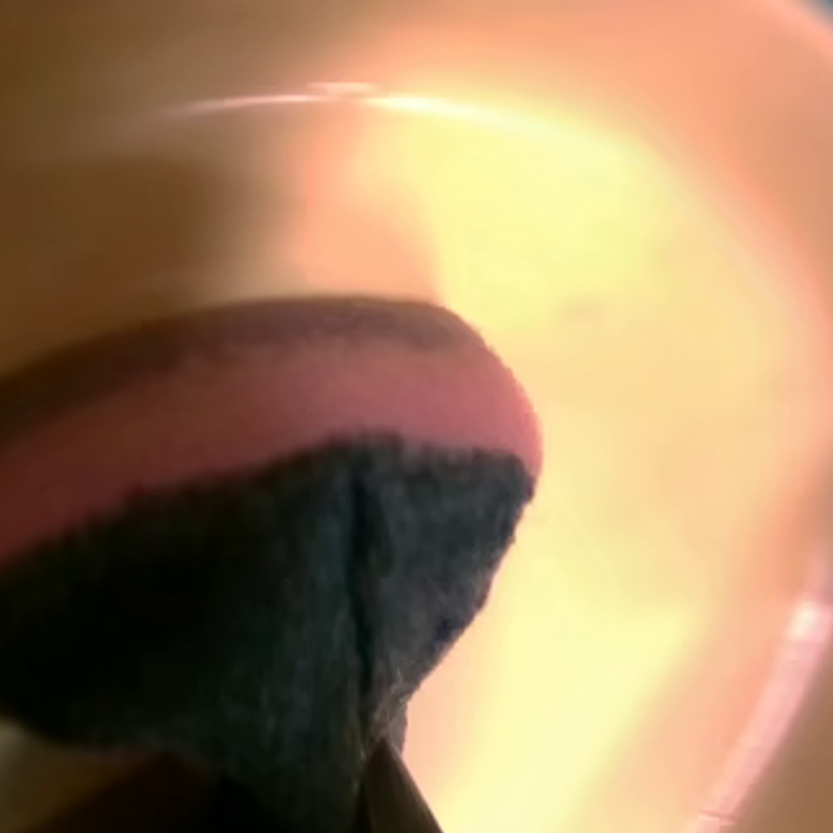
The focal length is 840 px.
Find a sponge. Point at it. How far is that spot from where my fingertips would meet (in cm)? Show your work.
Where the fingertips would meet: pixel (301, 763), depth ≈ 9.5 cm
Sponge: pixel (199, 517), depth ≈ 7.1 cm
Forward = object depth - fingertip depth = 7.1 - 9.5 = -2.4 cm
Right of the fingertips ≈ -0.8 cm
Down from the fingertips ≈ -2.9 cm
Straight-line distance = √(forward² + right² + down²) = √((-2.4)² + (-0.8)² + (-2.9)²) = 3.8 cm
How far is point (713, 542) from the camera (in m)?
0.113
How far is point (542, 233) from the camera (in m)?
0.084
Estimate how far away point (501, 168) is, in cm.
7.9
